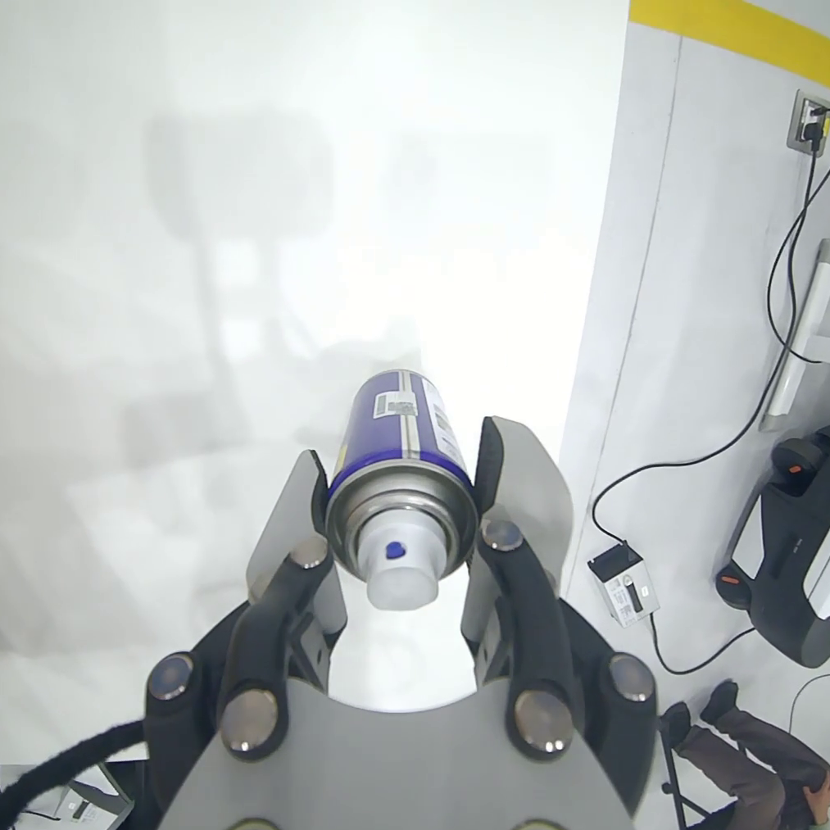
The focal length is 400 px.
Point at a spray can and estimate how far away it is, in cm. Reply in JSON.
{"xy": [400, 512], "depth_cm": 9.7}
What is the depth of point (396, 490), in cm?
9.9
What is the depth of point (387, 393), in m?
0.138
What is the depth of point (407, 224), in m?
0.173
